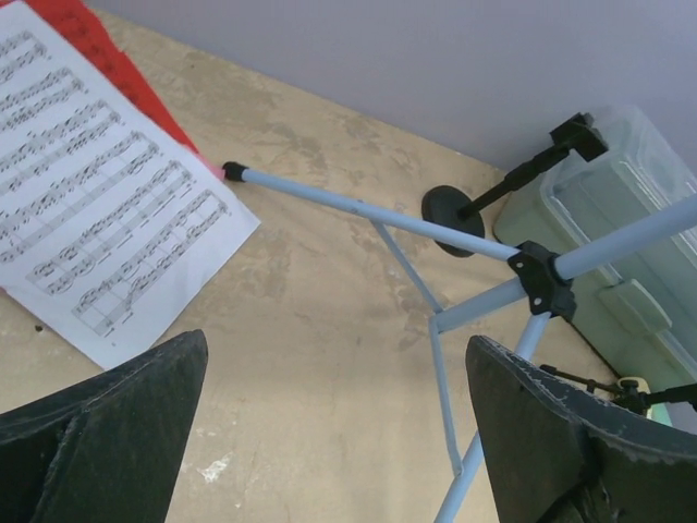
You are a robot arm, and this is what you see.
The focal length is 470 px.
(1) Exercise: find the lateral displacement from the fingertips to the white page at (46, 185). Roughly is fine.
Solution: 26 centimetres left
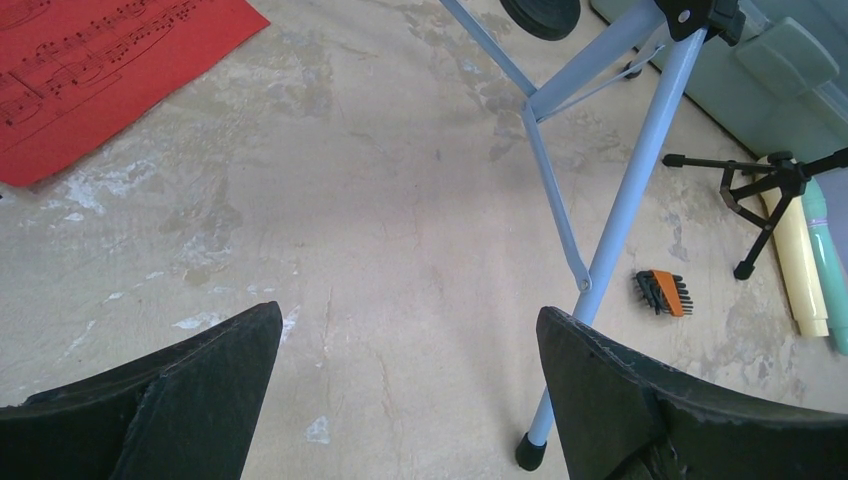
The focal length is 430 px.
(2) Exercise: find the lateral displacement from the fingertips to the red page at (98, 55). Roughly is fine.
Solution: 21 centimetres left
